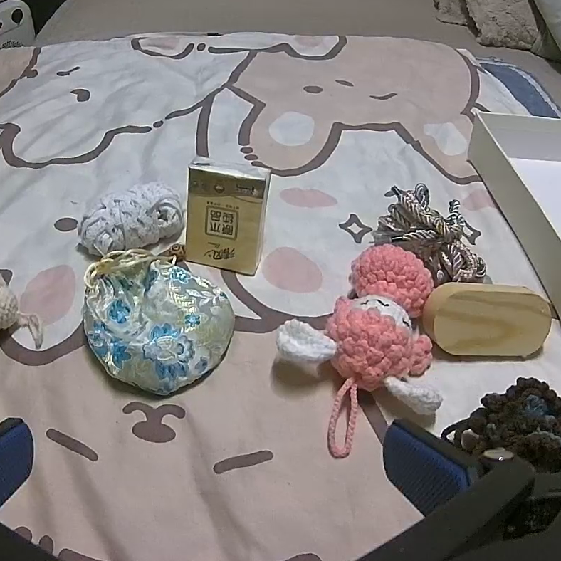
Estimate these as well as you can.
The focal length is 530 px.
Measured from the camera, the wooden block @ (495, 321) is 30.7 cm away.
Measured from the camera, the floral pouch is 31.4 cm away.
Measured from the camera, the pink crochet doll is 28.6 cm away.
